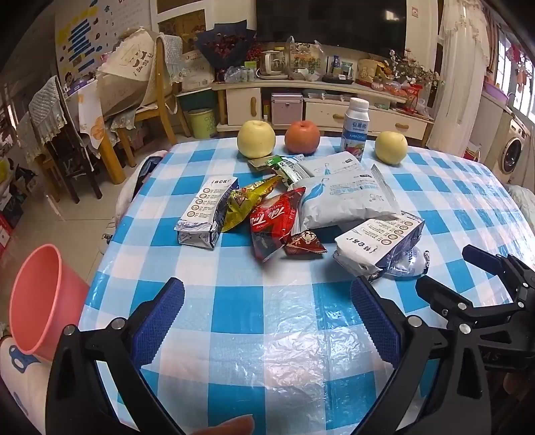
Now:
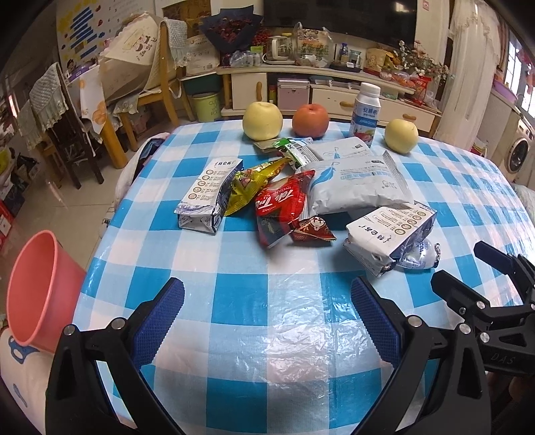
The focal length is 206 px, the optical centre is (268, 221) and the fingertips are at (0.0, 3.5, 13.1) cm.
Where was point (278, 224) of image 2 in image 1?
[270, 239]
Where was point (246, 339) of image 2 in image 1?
[244, 346]
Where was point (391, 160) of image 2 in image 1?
[379, 173]
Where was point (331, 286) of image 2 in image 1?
[323, 295]
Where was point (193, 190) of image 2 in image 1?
[191, 208]
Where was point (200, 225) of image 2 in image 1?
[199, 241]
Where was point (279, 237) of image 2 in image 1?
[272, 251]
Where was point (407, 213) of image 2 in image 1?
[394, 224]
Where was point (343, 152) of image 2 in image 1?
[333, 167]
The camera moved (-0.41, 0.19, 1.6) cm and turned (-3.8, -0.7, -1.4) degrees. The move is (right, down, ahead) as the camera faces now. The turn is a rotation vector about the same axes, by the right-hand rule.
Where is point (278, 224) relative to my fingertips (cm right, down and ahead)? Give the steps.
In image 1: (270, 239)
Lens distortion: small
Without the rotation = (270, 239) rotated by (3.8, 0.7, 1.4) degrees = (272, 225)
Disparity in x = 272 − 278 = -6 px, too small to triangulate
Depth ≈ 18.6 cm
Right of the camera = (x − centre x) × depth ÷ focal length = (278 − 268) × 18.6 ÷ 206 = 0.9 cm
Down from the camera = (y − centre y) × depth ÷ focal length = (224 − 221) × 18.6 ÷ 206 = 0.3 cm
Offset = (right, down, depth) − fingertips = (0.9, 0.3, 18.6) − (0.0, 3.5, 13.1) = (0.9, -3.2, 5.5) cm
Between the fingers? no
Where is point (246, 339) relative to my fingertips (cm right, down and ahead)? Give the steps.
In image 1: (244, 346)
Lens distortion: too large to triangulate
Depth ≈ 16.9 cm
Right of the camera ≈ -2.1 cm
Down from the camera ≈ 11.0 cm
Offset = (right, down, depth) − fingertips = (-2.1, 11.0, 16.9) − (0.0, 3.5, 13.1) = (-2.1, 7.5, 3.8) cm
Between the fingers? no
